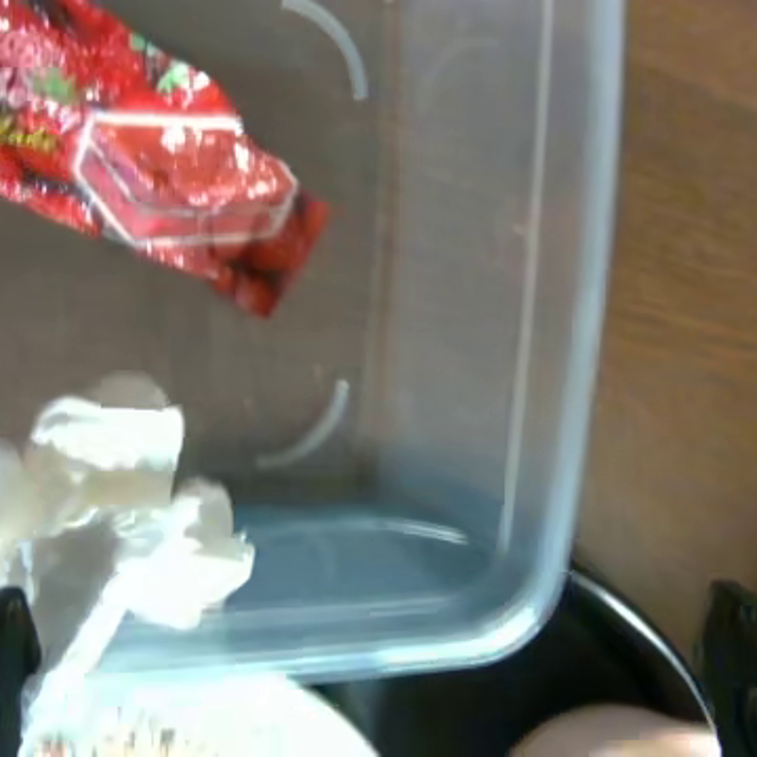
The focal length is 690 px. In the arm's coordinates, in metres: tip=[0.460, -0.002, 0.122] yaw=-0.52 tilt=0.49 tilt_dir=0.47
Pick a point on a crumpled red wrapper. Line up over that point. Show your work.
Crumpled red wrapper: at (76, 146)
Spot straight below the gripper: (257, 465)
Offset right in the picture ~ -0.048 m
Offset up in the picture ~ 0.089 m
Picture right, in the arm's axes = (cos(yaw), sin(yaw)) = (cos(-0.52), sin(-0.52)) = (0.868, -0.497)
Picture up, in the arm's axes = (-sin(yaw), cos(yaw)) = (0.497, 0.868)
Move = offset right * picture right + offset up * picture up = -0.048 * (0.868, -0.497) + 0.089 * (0.497, 0.868) = (0.003, 0.101) m
Target = tip + move = (0.460, -0.002) + (0.003, 0.101) = (0.463, 0.099) m
Length of the move = sqrt(0.003**2 + 0.101**2) = 0.101 m
Lined up to begin with (within 0.02 m)? 0.101 >= 0.02, so no
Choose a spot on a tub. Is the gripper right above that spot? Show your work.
Tub: at (581, 316)
Spot straight below the gripper: (257, 465)
Offset right in the picture ~ 0.051 m
Offset up in the picture ~ 0.044 m
Picture right, in the arm's axes = (cos(yaw), sin(yaw)) = (cos(-0.52), sin(-0.52)) = (0.868, -0.497)
Picture up, in the arm's axes = (-sin(yaw), cos(yaw)) = (0.497, 0.868)
Move = offset right * picture right + offset up * picture up = 0.051 * (0.868, -0.497) + 0.044 * (0.497, 0.868) = (0.066, 0.013) m
Target = tip + move = (0.460, -0.002) + (0.066, 0.013) = (0.526, 0.011) m
Length of the move = sqrt(0.066**2 + 0.013**2) = 0.067 m
Lined up (within 0.02 m)? 0.067 >= 0.02, so no
